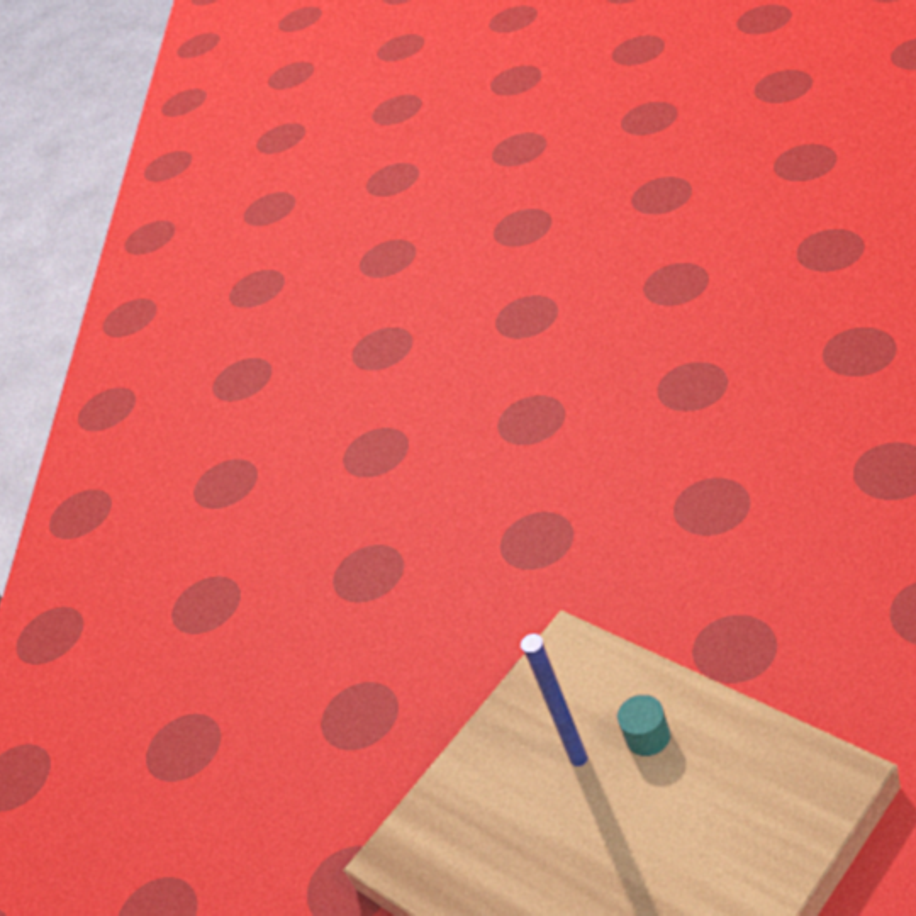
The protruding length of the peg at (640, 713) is 0.9 cm.
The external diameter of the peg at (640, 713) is 1.1 cm.
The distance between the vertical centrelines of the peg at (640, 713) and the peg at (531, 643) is 1.7 cm.
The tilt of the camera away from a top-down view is 48 deg.
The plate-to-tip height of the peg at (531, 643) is 4.4 cm.
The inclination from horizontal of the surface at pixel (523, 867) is 0 deg.
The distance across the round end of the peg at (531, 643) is 0.5 cm.
